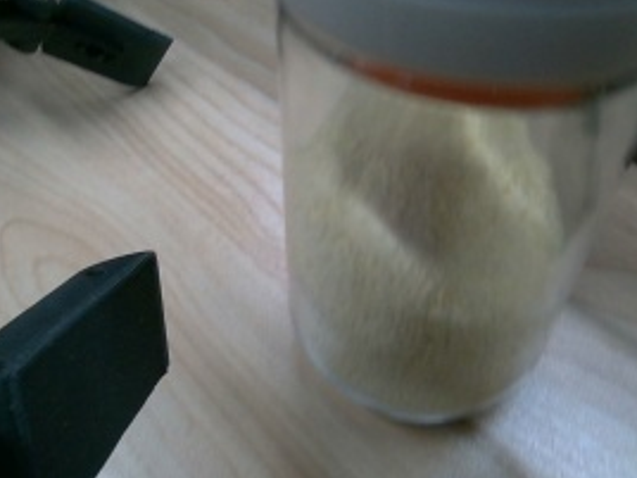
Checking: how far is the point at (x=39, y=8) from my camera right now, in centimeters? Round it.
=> About 12 cm.
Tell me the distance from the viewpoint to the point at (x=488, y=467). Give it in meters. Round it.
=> About 0.08 m.
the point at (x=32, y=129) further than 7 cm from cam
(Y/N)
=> Y.
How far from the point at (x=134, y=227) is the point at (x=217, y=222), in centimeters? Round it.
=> About 2 cm.
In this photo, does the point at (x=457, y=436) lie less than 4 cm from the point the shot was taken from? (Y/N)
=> N.
